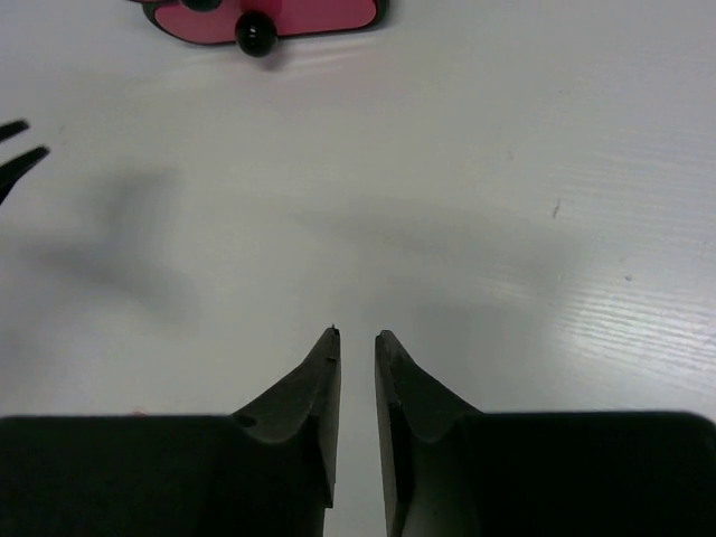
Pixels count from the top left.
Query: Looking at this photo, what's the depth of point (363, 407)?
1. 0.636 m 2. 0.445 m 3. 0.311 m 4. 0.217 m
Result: 3
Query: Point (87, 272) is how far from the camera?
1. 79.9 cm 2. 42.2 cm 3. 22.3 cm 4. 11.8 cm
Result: 2
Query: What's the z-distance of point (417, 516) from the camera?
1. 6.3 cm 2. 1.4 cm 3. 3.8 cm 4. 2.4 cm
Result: 1
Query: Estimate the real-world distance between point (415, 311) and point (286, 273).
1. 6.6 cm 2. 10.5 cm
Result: 2
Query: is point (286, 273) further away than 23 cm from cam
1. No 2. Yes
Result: 2
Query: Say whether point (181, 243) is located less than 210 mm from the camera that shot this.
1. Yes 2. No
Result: 2
